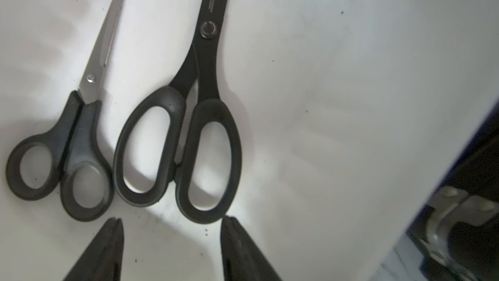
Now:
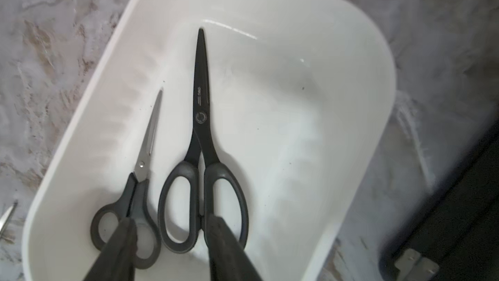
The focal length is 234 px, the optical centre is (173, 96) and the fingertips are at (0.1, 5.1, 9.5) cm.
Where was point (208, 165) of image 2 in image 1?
[202, 99]
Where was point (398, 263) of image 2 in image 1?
[431, 201]
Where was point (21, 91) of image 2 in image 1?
out of view
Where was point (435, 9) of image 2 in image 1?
out of view
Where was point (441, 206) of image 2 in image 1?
[490, 142]
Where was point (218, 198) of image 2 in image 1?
[205, 145]
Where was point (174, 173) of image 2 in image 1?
[150, 101]
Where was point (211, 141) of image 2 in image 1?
[214, 66]
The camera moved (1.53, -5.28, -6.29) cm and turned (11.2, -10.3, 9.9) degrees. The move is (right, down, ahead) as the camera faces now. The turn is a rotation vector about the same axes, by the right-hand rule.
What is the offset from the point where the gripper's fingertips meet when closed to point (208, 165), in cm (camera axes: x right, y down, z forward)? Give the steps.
Match in image 1: (202, 99)
Lens distortion: small, but non-square pixels can throw off triangulation
Depth ≈ 19.4 cm
Right of the camera ≈ 2.9 cm
Down from the camera ≈ 5.3 cm
From the fingertips = (right, down, depth) - fingertips = (2.9, 5.3, 19.4) - (0.1, 5.1, 9.5) = (2.8, 0.2, 9.9) cm
Is that point where the fingertips would close? no
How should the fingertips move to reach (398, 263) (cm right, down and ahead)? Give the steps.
Match in image 1: (431, 201)
Lens distortion: small
Corrected for the turn = (431, 201) rotated by (-11.2, 10.3, -9.9) degrees = (621, 232)
Parallax in x = 621 - 398 = 223 px
Pixels from centre = 621 - 173 = 448 px
Depth = (focal length · move right - pixels from centre · move ahead) / parallax = (234 · 1.53 - 448 · (-6.29)) / 223 = (358.02 - (-2817.92)) / 223 = 3175.94 / 223 = 14.2 cm
Right of the camera ≈ 13.7 cm
Down from the camera ≈ 9.4 cm
From the fingertips = (right, down, depth) - fingertips = (13.7, 9.4, 14.2) - (0.1, 5.1, 9.5) = (13.6, 4.3, 4.7) cm
Is that point where the fingertips would close? no
